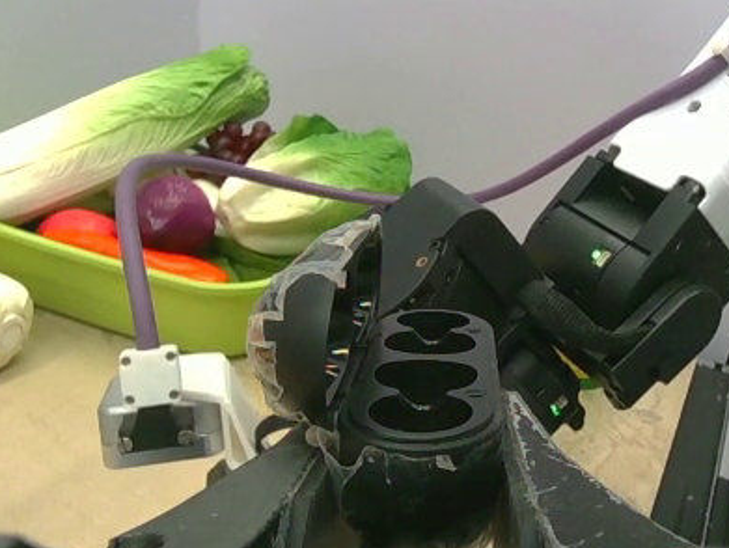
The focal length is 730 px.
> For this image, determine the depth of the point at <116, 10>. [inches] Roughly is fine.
33 inches
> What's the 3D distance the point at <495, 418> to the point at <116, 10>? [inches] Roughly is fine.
33 inches
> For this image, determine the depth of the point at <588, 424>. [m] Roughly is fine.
0.58 metres
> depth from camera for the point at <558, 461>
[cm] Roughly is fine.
10 centimetres
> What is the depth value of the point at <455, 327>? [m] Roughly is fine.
0.15 metres
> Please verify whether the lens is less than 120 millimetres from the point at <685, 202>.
no
